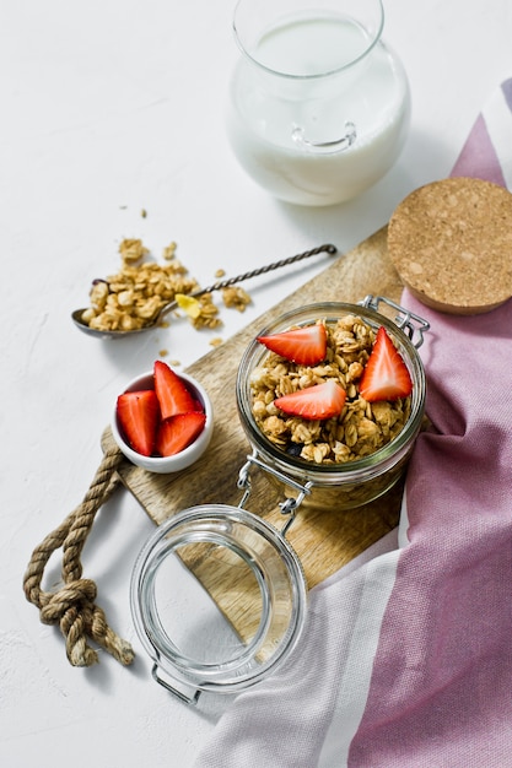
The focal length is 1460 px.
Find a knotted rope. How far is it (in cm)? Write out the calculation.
Pixel: (75, 587)
Opposite edges: (73, 665), (109, 449)
Apparent span = sqrt((109 - 73)^2 + (665 - 449)^2) = 219 px
Actual span ≈ 11.2 cm
Distance = focal length * actual span / apparent span = 1460 * 11.2 / 219 = 74.7 cm
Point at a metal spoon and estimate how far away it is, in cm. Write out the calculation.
Pixel: (199, 292)
Opposite edges: (84, 331), (334, 245)
Apparent span = sqrt((334 - 84)^2 + (331 - 245)^2) = 264 px
Actual span ≈ 14.4 cm
Distance = focal length * actual span / apparent span = 1460 * 14.4 / 264 = 79.6 cm
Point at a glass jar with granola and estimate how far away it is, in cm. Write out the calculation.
Pixel: (333, 400)
Opposite edges: (316, 508), (350, 304)
Apparent span = sqrt((350 - 316)^2 + (508 - 304)^2) = 207 px
Actual span ≈ 9.7 cm
Distance = focal length * actual span / apparent span = 1460 * 9.7 / 207 = 68.4 cm
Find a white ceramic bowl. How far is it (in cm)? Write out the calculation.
Pixel: (183, 454)
Opposite edges: (144, 469), (198, 382)
Apparent span = sqrt((198 - 144)^2 + (469 - 382)^2) = 102 px
Actual span ≈ 5.1 cm
Distance = focal length * actual span / apparent span = 1460 * 5.1 / 102 = 73.0 cm
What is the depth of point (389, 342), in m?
0.69
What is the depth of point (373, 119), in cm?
76.3
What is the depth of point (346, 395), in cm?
68.4
